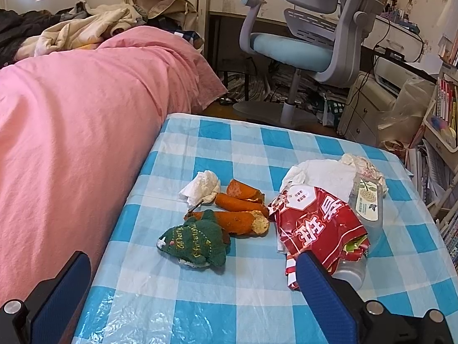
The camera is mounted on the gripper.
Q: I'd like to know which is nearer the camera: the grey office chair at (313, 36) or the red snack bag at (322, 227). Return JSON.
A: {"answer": "red snack bag"}
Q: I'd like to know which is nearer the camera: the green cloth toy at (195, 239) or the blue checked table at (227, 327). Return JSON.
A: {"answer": "blue checked table"}
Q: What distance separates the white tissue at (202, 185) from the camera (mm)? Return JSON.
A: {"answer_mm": 312}
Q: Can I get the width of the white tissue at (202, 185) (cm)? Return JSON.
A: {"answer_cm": 3.5}
